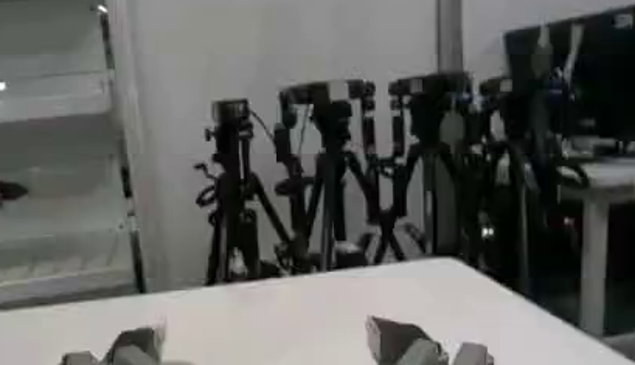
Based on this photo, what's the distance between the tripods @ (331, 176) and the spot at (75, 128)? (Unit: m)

0.70 m

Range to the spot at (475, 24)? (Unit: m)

1.91 m

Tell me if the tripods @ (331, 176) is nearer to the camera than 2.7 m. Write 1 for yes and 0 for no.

1

